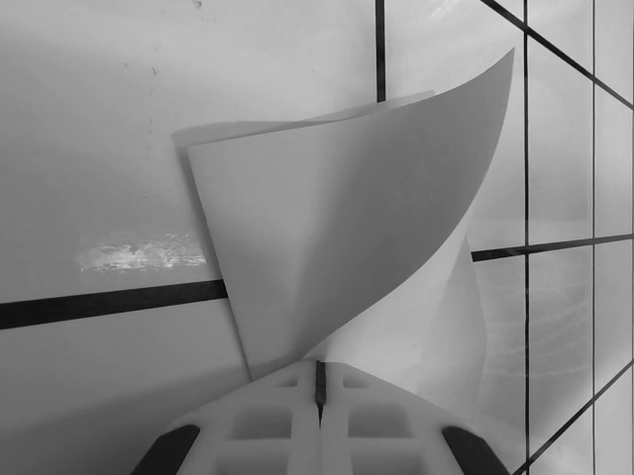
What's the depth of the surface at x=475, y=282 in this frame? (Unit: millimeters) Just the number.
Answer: 143
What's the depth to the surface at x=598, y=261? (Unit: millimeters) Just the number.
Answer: 250
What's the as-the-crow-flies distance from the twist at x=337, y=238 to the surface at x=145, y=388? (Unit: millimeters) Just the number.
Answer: 51
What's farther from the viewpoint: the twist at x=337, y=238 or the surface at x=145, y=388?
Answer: twist at x=337, y=238
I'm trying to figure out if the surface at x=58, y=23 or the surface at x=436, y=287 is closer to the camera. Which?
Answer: surface at x=58, y=23
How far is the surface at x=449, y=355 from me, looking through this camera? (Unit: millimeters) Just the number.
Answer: 131
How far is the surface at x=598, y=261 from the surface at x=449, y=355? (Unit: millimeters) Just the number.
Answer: 184
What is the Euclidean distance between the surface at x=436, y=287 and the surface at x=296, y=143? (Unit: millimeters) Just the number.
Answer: 64
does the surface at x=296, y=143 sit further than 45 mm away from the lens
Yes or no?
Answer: yes
